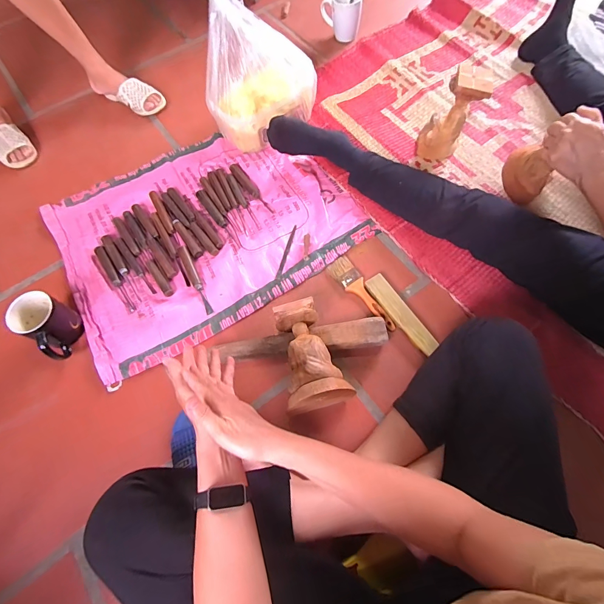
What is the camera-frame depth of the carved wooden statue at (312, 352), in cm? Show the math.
Edge pixels: (292, 301), (324, 408)
Actual span across the line of sight ~ 19.5 cm
Span in pixels = sqrt((324 - 292)**2 + (408 - 301)**2) = 112 px
Focal length ~ 340 px
Distance = focal length * actual span / span in pixels = 340 * 19.5 / 112 = 59.2 cm
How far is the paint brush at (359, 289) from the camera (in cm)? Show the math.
Edge pixels: (331, 263), (395, 329)
Actual span across the line of sight ~ 18.6 cm
Span in pixels = sqrt((395 - 331)**2 + (329 - 263)**2) = 92 px
Distance = focal length * actual span / span in pixels = 340 * 18.6 / 92 = 68.7 cm
